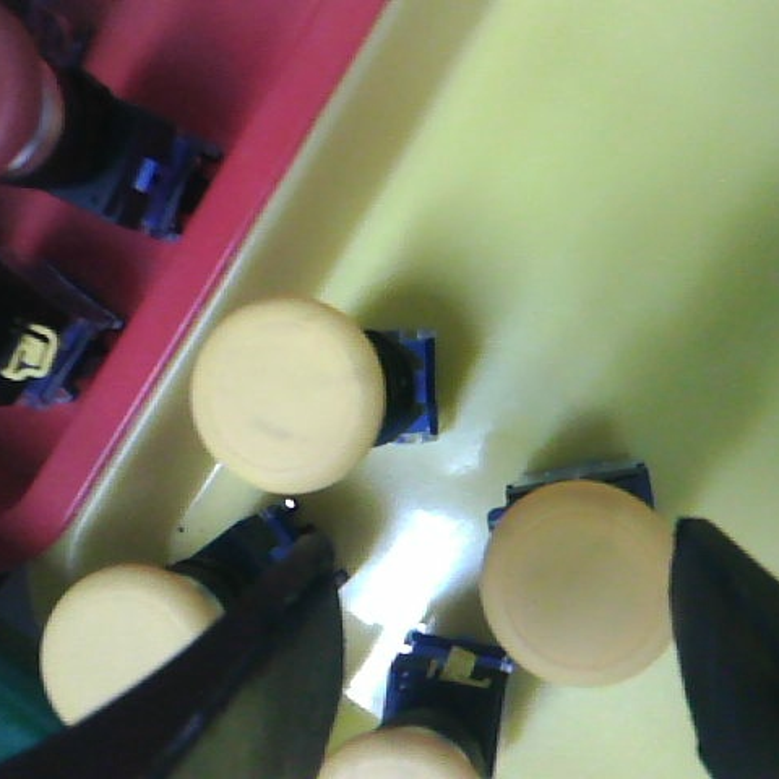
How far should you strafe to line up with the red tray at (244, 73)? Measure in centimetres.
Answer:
left by 7.7 cm
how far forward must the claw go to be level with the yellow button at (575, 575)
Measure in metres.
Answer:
roughly 0.032 m
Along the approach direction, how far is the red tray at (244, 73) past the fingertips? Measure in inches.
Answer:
roughly 5.9 in
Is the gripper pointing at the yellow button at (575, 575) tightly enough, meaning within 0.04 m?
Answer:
yes
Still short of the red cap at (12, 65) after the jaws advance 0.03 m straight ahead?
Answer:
yes
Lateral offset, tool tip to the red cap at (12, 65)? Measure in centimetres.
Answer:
left by 9.8 cm
